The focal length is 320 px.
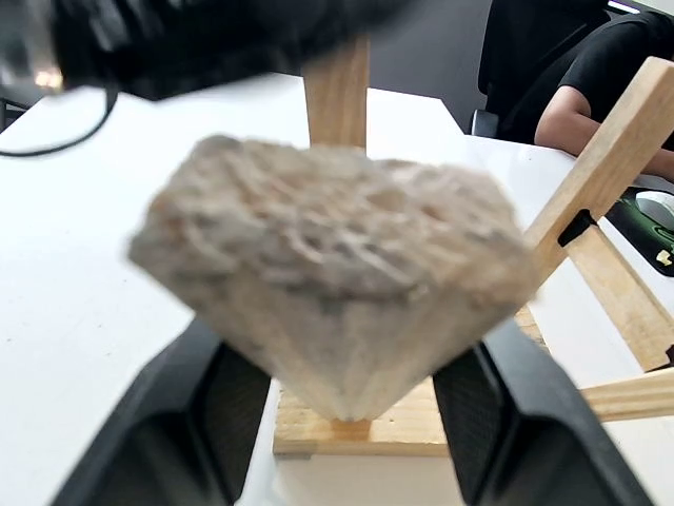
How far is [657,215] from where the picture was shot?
1.739 ft

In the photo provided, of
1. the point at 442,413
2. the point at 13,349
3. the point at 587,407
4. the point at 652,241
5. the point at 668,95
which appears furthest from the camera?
the point at 652,241

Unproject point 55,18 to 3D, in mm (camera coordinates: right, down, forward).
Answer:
(-72, -63, 78)

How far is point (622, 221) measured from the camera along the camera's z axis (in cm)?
49.8

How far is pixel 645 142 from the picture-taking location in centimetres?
18.7

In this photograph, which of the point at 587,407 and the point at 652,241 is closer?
the point at 587,407

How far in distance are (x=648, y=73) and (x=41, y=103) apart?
62.8cm

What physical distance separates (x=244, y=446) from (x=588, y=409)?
70 mm

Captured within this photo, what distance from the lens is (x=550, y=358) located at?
6.3 centimetres

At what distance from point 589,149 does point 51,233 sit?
44.0 cm

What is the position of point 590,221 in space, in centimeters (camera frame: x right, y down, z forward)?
(16.5, -3.1, 21.2)

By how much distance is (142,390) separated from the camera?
6.0 cm

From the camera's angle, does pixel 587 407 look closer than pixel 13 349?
Yes

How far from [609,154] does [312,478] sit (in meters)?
0.26

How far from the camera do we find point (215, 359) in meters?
0.06

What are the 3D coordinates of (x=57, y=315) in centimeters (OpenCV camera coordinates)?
(-22.0, 3.6, 24.7)

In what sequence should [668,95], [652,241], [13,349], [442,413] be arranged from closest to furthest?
[442,413] < [668,95] < [13,349] < [652,241]

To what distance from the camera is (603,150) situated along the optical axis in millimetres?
196

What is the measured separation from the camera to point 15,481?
0.18m

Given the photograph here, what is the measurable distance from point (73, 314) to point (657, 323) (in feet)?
1.27

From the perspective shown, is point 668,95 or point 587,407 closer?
point 587,407

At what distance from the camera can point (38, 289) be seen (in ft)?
0.84

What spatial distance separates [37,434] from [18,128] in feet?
1.26
